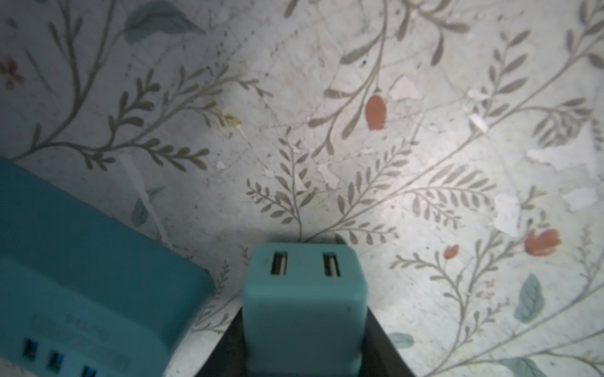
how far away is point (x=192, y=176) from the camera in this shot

The camera is 8.4 cm from point (x=192, y=176).

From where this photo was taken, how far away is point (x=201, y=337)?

Roughly 11.1 cm.

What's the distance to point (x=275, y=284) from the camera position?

Close to 6.4 cm.

